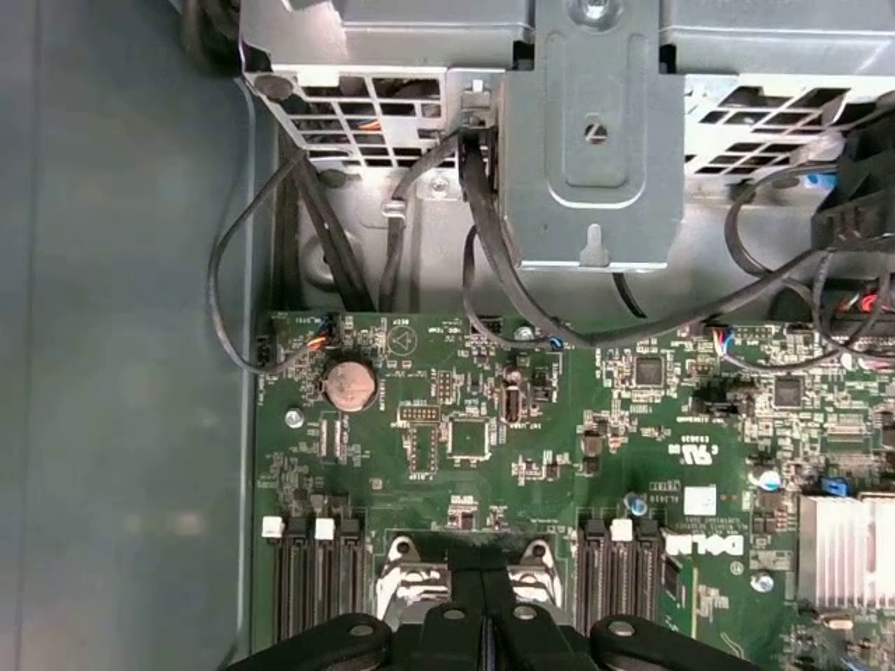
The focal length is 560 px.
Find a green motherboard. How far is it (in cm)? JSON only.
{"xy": [660, 450], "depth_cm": 22.8}
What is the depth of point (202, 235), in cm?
18.4
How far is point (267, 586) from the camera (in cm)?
22.8
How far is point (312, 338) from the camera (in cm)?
20.8
